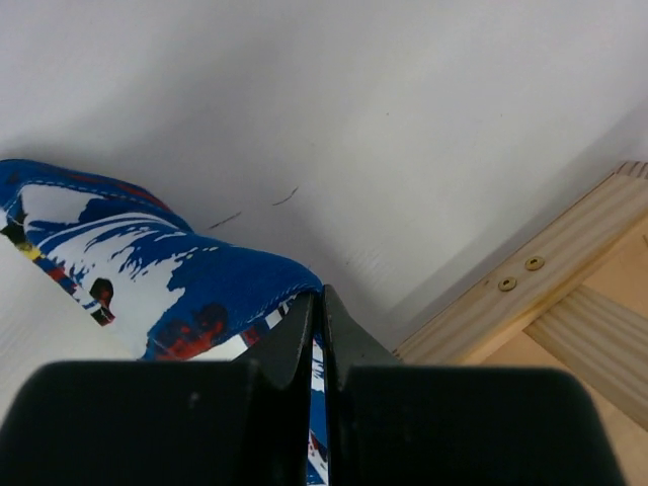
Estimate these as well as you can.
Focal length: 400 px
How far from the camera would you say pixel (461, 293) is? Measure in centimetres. About 29.8 centimetres.
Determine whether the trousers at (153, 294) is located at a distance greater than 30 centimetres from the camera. No.
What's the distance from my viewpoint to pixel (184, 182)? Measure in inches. About 9.5 inches.
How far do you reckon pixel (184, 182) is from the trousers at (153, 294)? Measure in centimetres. About 9.1 centimetres.
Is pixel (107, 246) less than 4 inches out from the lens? No.
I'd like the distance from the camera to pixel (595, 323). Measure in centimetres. About 23.1 centimetres.
